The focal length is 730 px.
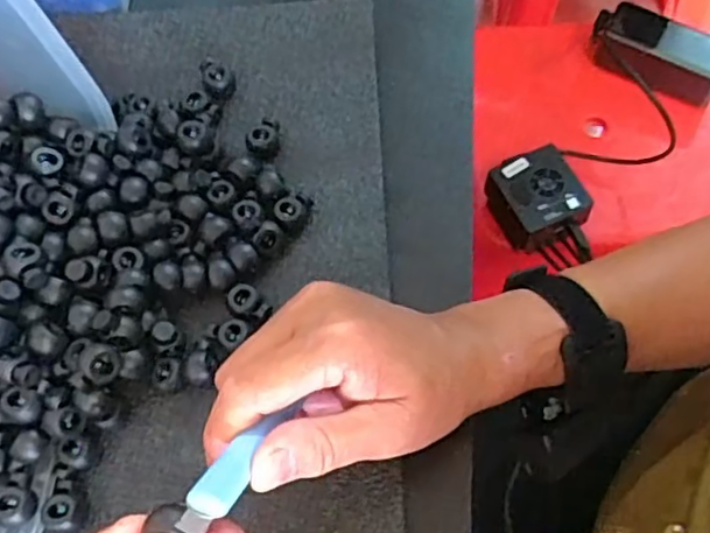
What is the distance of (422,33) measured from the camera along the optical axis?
45.6cm

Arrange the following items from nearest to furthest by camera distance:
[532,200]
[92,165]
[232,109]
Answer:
[92,165] → [232,109] → [532,200]

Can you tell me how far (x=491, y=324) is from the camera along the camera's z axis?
1.084 ft

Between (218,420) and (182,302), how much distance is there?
0.347 feet

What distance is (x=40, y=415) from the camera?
0.33m

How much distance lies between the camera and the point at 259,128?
1.337 ft

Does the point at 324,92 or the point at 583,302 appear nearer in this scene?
the point at 583,302

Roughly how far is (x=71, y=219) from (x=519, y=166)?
0.42 meters

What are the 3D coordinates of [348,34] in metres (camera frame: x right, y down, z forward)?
(-0.003, -0.135, 0.439)

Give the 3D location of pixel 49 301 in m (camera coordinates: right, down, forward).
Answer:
(-0.138, 0.017, 0.349)

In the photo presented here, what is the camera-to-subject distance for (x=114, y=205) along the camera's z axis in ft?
1.25

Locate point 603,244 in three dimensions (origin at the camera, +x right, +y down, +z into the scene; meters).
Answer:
(0.248, -0.022, 0.708)

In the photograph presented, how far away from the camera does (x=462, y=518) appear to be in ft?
1.10

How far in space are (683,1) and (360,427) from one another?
3.224ft

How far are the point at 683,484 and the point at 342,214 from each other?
0.785 ft

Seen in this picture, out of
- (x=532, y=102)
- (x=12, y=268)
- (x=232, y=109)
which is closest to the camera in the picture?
(x=12, y=268)

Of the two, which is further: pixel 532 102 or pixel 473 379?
pixel 532 102

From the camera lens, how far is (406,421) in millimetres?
281

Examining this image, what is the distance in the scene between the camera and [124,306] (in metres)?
0.34

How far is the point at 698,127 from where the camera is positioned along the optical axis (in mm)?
743

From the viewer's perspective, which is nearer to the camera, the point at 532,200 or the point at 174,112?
the point at 174,112

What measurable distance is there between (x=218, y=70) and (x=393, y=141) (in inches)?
4.12

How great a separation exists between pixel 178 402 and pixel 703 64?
2.082 ft
